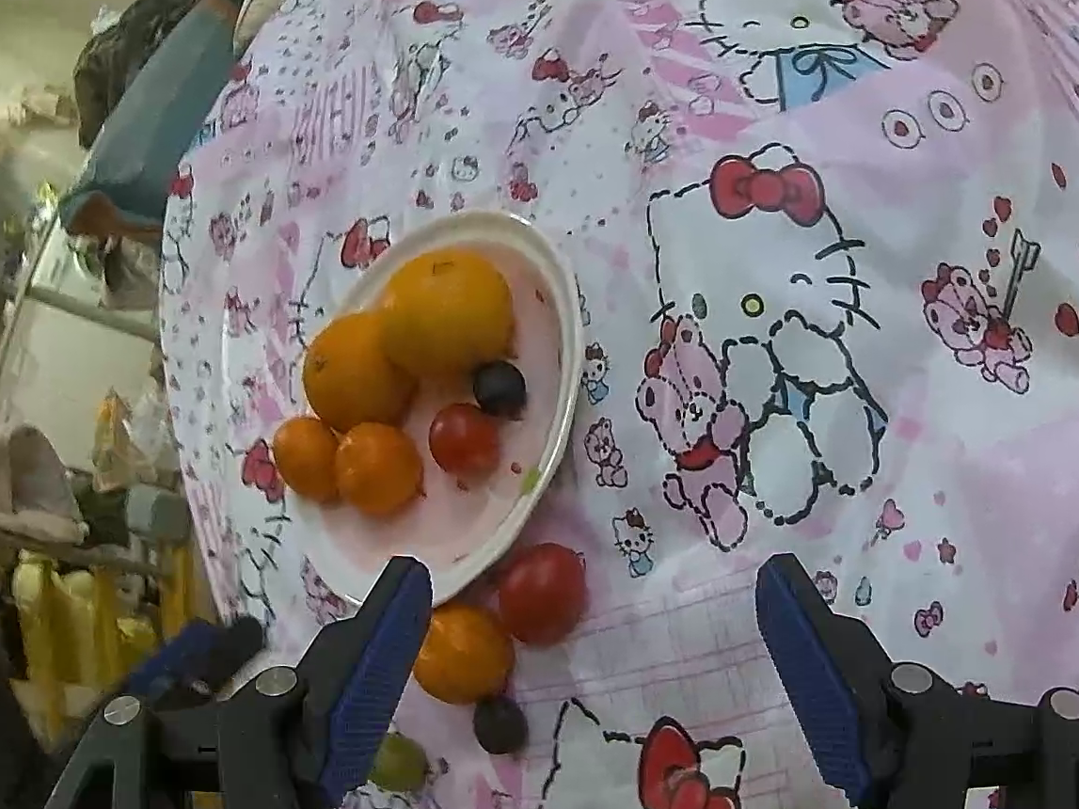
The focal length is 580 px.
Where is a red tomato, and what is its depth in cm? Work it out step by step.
Location: (540, 590)
Edge pixels: (499, 594), (586, 594)
Span in the image = 586 - 499 = 87 px
Real span ~ 3.2 cm
Depth = focal length * real span / span in the image = 580 * 3.2 / 87 = 21.3 cm
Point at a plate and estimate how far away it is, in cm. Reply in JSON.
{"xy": [456, 527], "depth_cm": 25.3}
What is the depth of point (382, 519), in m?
0.278
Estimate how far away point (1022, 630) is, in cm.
12.0
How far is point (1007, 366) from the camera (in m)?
0.150
